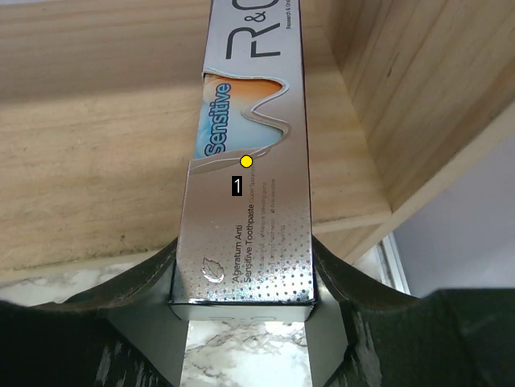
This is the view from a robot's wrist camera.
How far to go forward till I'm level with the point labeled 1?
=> 0.7 centimeters.
